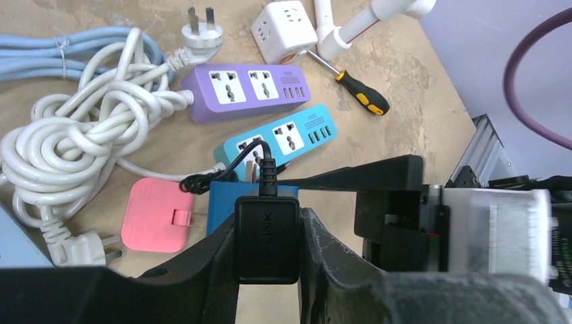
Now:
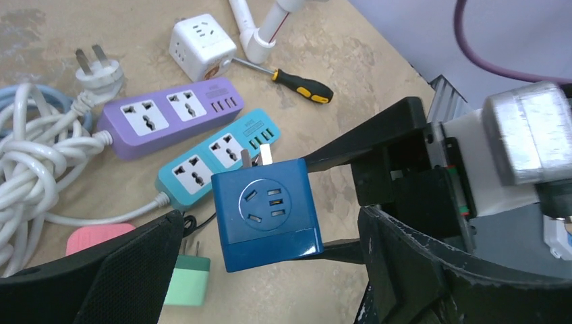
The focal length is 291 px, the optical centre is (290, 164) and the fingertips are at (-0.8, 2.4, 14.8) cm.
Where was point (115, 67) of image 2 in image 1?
[219, 33]
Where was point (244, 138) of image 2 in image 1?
[305, 130]
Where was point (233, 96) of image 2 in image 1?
[303, 86]
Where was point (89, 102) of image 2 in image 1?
[184, 60]
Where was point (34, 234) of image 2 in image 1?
[104, 173]
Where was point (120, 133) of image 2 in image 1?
[205, 97]
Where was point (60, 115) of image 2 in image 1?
[152, 66]
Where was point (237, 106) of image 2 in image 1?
[305, 98]
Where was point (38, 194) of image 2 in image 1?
[129, 137]
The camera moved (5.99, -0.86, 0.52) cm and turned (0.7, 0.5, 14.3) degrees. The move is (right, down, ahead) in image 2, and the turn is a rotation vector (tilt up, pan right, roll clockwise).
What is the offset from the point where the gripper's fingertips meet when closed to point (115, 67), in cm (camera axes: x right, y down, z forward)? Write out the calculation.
In image 1: (219, 33)
Lens distortion: small
Corrected for the turn = (219, 33) rotated by (-0.7, -0.5, -14.3) degrees = (187, 59)
Disparity in x = 187 - 115 = 72 px
Pixels from centre = 187 - 290 = -103 px
Depth = (focal length * move right - pixels from centre * move ahead) / disparity = (291 * 5.99 - (-103) * 0.52) / 72 = (1743.09 - (-53.56)) / 72 = 1796.65 / 72 = 25.0 cm
Right of the camera ~ -15.3 cm
Down from the camera ~ -8.4 cm
From the fingertips = (right, down, depth) - fingertips = (-15.3, -8.4, 25.0) - (-0.8, 2.4, 14.8) = (-14.5, -10.8, 10.2) cm
Between the fingers? no
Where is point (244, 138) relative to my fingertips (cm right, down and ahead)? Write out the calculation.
In image 1: (305, 130)
Lens distortion: small
Corrected for the turn = (305, 130) rotated by (-0.7, -0.5, -14.3) degrees = (294, 131)
Disparity in x = 294 - 244 = 50 px
Pixels from centre = 294 - 290 = 4 px
Depth = (focal length * move right - pixels from centre * move ahead) / disparity = (291 * 5.99 - 4 * 0.52) / 50 = (1743.09 - 2.08) / 50 = 1741.01 / 50 = 34.8 cm
Right of the camera = (x - centre x) * depth / focal length = (244 - 290) * 34.8 / 291 = -5.5 cm
Down from the camera = (y - centre y) * depth / focal length = (138 - 164) * 34.8 / 291 = -3.1 cm
From the fingertips = (right, down, depth) - fingertips = (-5.5, -3.1, 34.8) - (-0.8, 2.4, 14.8) = (-4.7, -5.5, 20.0) cm
Between the fingers? no
